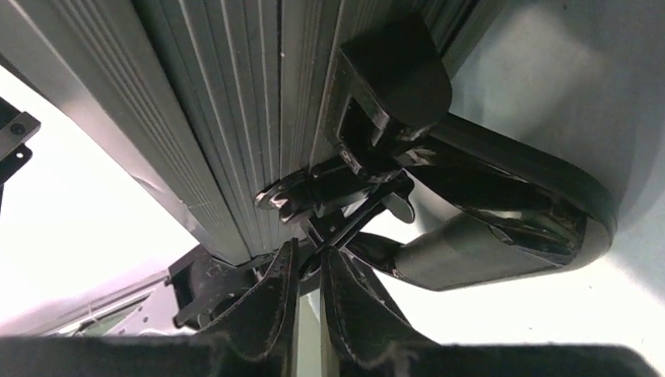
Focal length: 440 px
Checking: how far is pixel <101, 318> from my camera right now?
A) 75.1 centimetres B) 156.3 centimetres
A
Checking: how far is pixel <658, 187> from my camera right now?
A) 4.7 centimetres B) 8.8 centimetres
B
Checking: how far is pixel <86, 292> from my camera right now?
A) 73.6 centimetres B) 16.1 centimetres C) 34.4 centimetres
A
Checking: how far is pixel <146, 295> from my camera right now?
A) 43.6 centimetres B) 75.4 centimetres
B
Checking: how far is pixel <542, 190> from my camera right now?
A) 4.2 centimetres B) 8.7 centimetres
B
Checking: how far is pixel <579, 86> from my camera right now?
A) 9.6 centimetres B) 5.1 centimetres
A
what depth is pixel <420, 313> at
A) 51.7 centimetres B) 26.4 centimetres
B
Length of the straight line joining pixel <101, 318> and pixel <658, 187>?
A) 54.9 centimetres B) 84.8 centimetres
B
